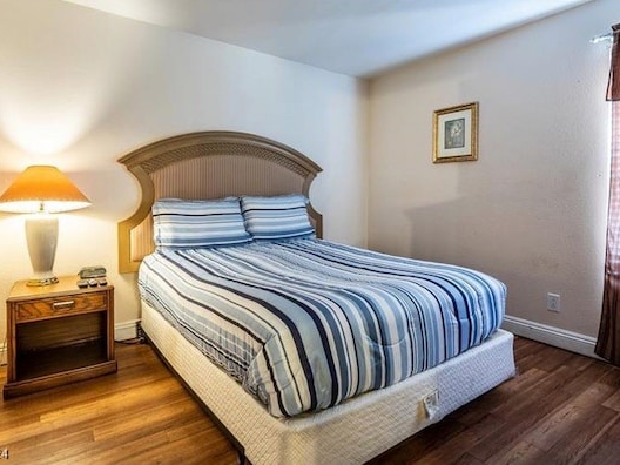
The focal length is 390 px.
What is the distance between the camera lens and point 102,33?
104 inches

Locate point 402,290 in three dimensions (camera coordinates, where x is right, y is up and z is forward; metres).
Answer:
(0.39, -0.25, 1.63)

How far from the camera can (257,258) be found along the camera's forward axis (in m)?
2.38

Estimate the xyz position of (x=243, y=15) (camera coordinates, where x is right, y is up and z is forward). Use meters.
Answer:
(-0.45, 1.49, 2.66)

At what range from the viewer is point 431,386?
163 centimetres

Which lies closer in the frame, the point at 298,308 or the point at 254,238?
the point at 298,308

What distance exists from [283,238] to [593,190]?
84.6 inches

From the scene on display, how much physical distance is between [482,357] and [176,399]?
5.07ft

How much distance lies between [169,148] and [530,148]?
8.62 feet

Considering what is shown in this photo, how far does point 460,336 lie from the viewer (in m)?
1.74

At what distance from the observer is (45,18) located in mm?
2455

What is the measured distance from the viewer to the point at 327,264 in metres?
2.21

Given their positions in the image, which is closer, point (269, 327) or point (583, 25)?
point (269, 327)

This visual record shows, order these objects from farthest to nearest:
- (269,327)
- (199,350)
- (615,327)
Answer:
(615,327)
(199,350)
(269,327)

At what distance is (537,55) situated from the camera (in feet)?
8.77

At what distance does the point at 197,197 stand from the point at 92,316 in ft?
3.61

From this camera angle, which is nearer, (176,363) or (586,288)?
(176,363)

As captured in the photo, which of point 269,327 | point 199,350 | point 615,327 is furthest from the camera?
point 615,327

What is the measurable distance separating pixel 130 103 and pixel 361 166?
2.25m

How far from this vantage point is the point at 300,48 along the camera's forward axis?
3217 mm

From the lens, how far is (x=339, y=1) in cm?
245

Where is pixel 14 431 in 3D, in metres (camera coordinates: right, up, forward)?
(-1.29, -0.87, 1.73)

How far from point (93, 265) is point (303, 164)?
6.25ft
